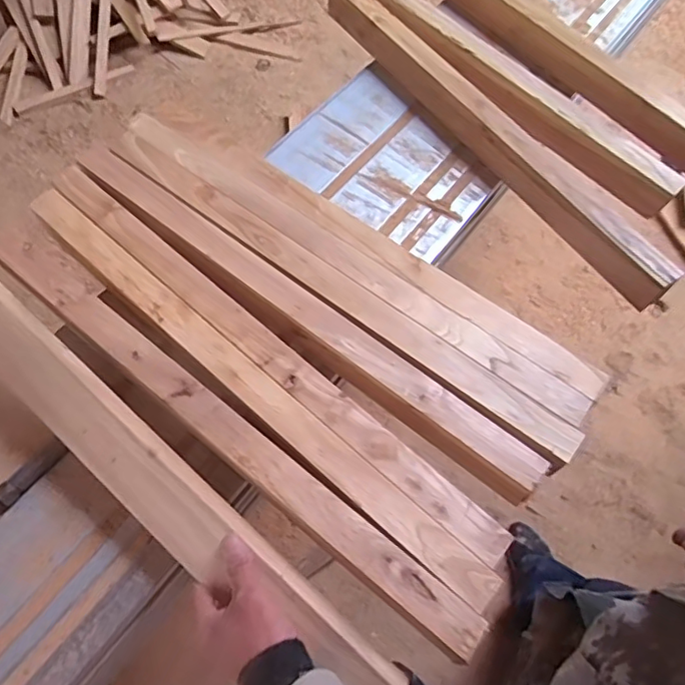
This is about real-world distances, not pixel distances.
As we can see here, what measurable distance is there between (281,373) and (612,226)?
465 millimetres

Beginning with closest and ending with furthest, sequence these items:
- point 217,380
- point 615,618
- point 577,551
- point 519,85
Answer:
point 615,618
point 217,380
point 519,85
point 577,551

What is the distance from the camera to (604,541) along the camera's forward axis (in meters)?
1.435

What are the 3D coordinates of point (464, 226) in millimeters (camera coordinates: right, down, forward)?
(172, -164, 799)

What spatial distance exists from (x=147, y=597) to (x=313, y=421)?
0.782 ft

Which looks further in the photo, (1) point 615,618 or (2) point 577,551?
(2) point 577,551

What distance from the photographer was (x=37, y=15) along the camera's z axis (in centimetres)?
213.8

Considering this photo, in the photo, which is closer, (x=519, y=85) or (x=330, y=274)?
(x=330, y=274)

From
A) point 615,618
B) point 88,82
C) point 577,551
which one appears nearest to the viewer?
point 615,618

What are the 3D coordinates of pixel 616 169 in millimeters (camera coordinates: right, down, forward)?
(385, -243, 793)

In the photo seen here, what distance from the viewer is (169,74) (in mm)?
2134

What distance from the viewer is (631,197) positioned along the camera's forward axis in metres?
0.803

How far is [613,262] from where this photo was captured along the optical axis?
28.55 inches

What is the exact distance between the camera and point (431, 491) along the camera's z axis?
558mm

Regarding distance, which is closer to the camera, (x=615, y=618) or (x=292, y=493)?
(x=615, y=618)

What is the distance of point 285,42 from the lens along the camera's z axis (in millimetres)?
2332

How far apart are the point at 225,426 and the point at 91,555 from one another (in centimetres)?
18.7

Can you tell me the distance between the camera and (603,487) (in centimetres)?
149.2

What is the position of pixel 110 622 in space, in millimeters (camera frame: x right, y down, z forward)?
(-223, 270, 543)

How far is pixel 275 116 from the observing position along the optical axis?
214.7cm

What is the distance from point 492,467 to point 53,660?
460 millimetres

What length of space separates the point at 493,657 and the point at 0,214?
1.891 metres

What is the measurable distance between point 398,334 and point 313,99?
1.783 metres
